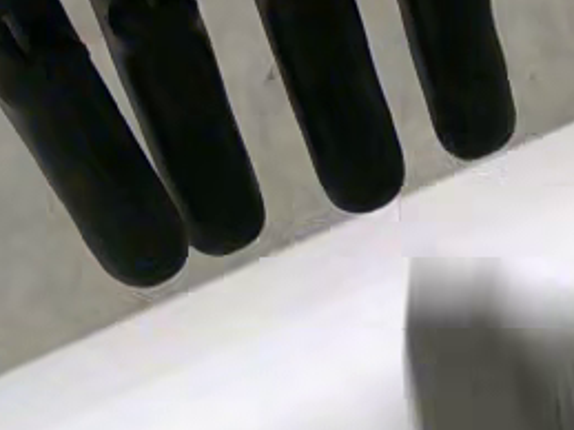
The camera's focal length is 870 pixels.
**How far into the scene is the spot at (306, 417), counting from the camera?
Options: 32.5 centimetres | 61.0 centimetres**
32.5 centimetres

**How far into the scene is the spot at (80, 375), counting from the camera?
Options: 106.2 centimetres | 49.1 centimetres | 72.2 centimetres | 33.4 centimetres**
49.1 centimetres

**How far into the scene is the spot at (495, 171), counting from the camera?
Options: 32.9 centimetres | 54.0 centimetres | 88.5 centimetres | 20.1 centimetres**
54.0 centimetres

